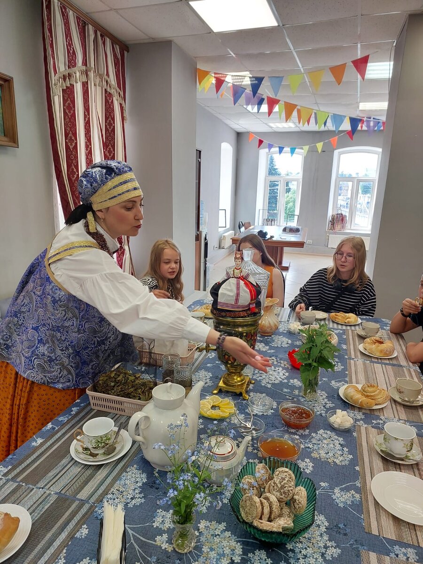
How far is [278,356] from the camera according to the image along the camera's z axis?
1688 millimetres

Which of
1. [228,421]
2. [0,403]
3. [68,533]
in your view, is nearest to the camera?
[68,533]

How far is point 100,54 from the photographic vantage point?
3.17 metres

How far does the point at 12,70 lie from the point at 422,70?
3059 mm

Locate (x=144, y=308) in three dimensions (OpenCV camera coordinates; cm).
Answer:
(-21, 8, 117)

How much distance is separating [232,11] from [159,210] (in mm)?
1820

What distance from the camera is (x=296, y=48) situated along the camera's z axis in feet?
11.8

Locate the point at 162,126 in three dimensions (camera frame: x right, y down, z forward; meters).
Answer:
(-0.48, -1.55, 3.73)

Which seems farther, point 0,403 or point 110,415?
point 0,403

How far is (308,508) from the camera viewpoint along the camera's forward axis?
82 cm

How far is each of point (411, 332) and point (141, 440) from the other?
320 centimetres

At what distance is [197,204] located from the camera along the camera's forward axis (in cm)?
620

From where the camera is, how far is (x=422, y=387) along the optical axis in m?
1.40

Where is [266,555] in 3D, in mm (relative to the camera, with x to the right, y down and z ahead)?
(112, 558, 764)

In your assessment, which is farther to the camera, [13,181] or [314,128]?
[314,128]

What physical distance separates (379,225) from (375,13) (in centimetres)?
166

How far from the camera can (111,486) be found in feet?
3.01

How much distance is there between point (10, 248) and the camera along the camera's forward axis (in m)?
2.49

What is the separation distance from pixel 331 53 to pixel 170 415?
13.1 ft

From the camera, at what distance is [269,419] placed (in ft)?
3.97

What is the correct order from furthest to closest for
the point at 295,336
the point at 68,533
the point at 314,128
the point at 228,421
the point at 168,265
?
the point at 314,128
the point at 168,265
the point at 295,336
the point at 228,421
the point at 68,533

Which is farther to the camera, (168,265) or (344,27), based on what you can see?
(344,27)

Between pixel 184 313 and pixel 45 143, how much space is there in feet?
7.25
